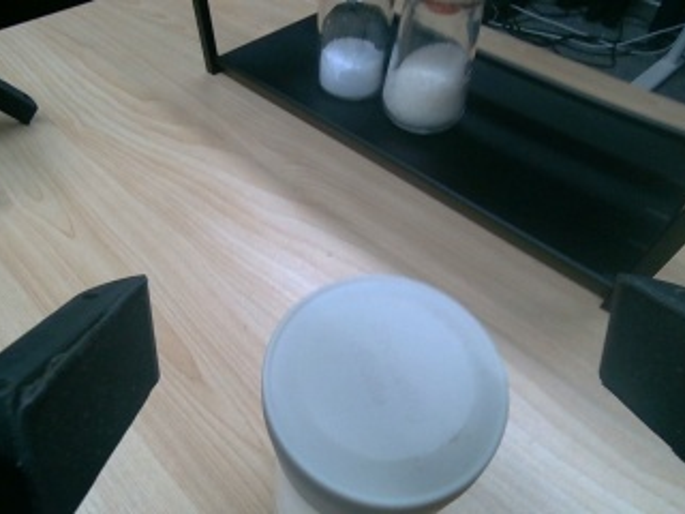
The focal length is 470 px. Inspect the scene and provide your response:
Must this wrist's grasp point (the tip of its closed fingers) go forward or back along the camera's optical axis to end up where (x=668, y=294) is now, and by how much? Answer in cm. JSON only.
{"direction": "back", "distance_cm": 3.3}

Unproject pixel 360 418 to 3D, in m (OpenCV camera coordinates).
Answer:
(0.004, 0.039, 0.112)

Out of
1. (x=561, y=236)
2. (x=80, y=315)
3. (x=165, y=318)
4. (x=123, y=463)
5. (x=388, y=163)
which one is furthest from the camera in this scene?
(x=388, y=163)

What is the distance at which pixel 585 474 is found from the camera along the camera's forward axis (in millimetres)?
238

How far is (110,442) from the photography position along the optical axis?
2.87 inches

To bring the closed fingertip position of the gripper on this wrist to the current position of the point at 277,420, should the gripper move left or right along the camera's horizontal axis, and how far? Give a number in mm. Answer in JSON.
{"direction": "left", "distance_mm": 22}

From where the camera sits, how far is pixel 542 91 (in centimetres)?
44.5

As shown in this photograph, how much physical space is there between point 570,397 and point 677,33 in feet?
8.081

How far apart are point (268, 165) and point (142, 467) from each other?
233 mm

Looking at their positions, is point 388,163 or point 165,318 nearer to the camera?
point 165,318

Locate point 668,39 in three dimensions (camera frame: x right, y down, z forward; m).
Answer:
(1.443, -0.963, 2.081)

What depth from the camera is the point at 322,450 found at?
0.108 m

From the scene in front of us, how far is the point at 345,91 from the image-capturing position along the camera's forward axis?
1.331ft

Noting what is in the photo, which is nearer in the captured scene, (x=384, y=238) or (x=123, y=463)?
(x=123, y=463)

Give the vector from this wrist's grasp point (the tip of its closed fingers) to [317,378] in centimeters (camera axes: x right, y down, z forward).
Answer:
(-1.2, 2.4, 0.5)

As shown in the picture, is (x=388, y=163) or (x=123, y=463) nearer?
(x=123, y=463)

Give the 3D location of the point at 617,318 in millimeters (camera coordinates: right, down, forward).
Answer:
(52, 12, 89)

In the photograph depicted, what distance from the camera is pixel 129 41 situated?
48.6 cm

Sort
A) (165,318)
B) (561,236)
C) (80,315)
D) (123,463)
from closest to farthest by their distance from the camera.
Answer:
(80,315)
(123,463)
(165,318)
(561,236)

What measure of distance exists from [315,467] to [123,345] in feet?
0.177

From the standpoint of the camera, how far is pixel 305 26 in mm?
500

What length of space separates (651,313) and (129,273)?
29.0 centimetres

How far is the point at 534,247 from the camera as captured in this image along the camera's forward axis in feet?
1.053

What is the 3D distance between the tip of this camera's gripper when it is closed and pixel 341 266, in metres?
0.201

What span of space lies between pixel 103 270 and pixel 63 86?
237 millimetres

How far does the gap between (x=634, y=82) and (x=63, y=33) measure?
202.0 cm

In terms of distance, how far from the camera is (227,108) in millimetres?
419
